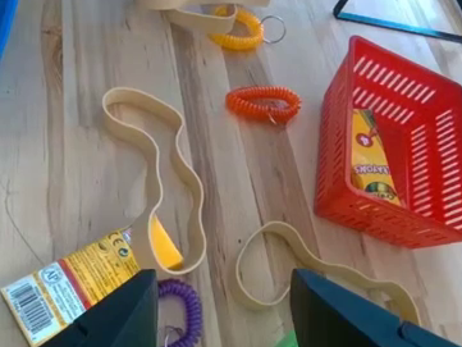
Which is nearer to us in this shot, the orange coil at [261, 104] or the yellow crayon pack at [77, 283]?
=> yellow crayon pack
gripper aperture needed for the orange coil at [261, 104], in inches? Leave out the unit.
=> 1.2
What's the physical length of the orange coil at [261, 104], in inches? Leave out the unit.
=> 2.5
